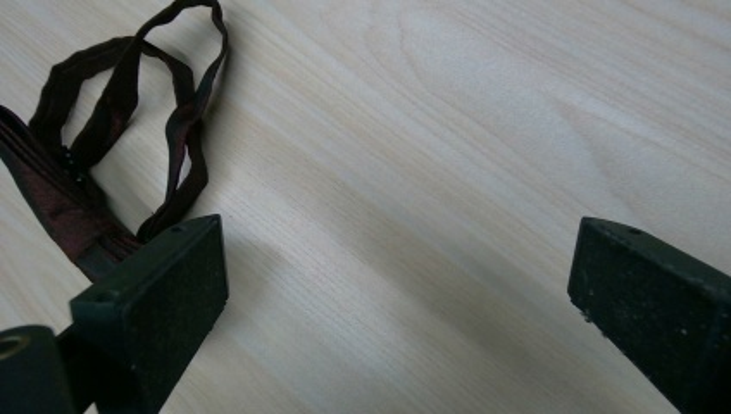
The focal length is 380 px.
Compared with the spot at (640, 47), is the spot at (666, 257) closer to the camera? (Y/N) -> Y.
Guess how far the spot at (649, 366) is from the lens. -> 7.0 centimetres.
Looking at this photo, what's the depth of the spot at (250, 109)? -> 16.4 centimetres.
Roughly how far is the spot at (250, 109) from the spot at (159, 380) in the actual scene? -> 12.3 centimetres.
